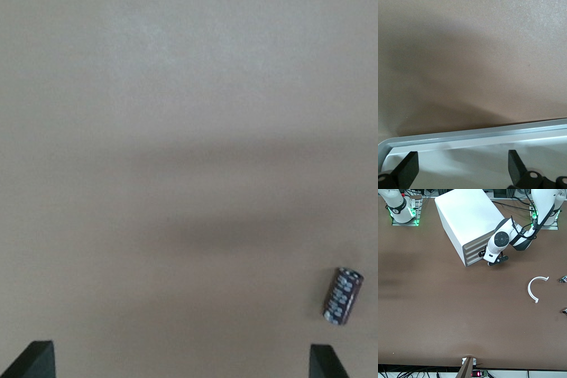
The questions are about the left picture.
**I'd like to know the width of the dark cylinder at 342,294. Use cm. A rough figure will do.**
It measures about 3 cm.

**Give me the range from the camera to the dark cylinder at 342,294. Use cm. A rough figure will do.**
Its depth is about 50 cm.

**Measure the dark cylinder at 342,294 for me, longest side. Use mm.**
Roughly 68 mm at its longest.

